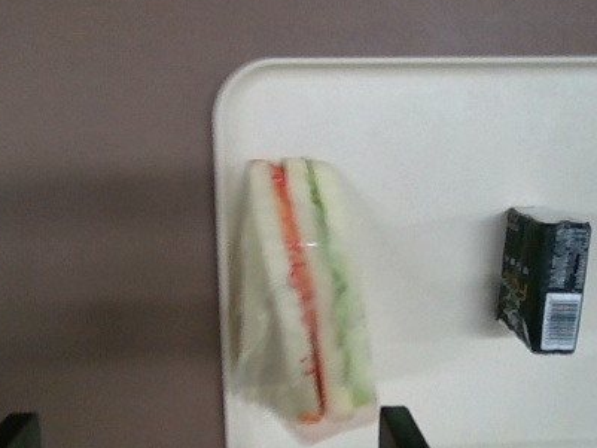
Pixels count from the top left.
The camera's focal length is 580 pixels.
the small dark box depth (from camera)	30.3 cm
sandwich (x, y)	[302, 290]
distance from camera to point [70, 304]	34.8 cm
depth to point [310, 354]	27.8 cm
